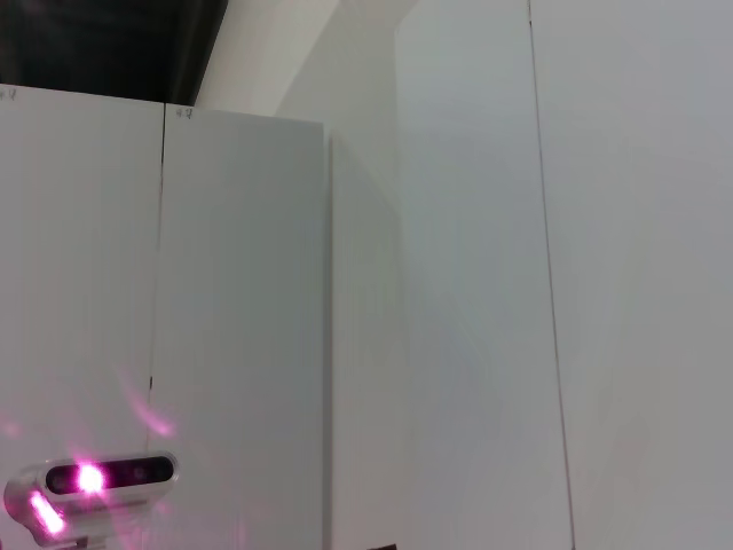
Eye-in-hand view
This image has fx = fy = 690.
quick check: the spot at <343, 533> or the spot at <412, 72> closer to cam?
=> the spot at <412, 72>
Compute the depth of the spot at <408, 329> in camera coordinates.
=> 40.1in
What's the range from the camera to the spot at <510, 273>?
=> 31.4in
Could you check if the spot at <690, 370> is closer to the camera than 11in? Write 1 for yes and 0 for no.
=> 0
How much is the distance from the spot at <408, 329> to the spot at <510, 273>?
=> 10.2in
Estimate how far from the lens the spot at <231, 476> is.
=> 51.5in
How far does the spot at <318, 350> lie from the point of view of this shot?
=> 53.5in
